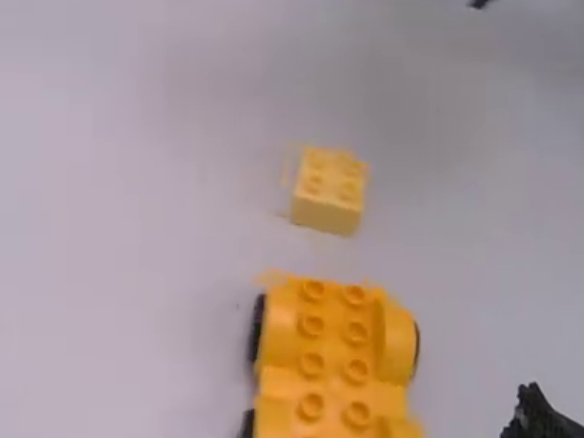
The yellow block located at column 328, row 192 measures 1.2 inches across.
